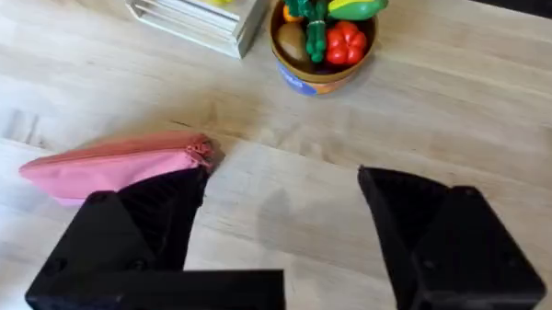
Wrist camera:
Operator: Please tell me the depth of pixel 430,44 as seen from the camera.
[1] 70mm
[2] 137mm
[3] 525mm
[4] 268mm
Robot: [3]
Operator: Say the depth of pixel 130,58.
[1] 524mm
[2] 189mm
[3] 315mm
[4] 113mm
Robot: [1]
Operator: Estimate depth: pixel 261,54.
[1] 761mm
[2] 1626mm
[3] 521mm
[4] 1113mm
Robot: [3]
Operator: For this image, determine the depth of pixel 297,167.
[1] 1042mm
[2] 492mm
Robot: [2]
Operator: I want to know how far pixel 390,154 is from the camera.
[1] 290mm
[2] 495mm
Robot: [2]
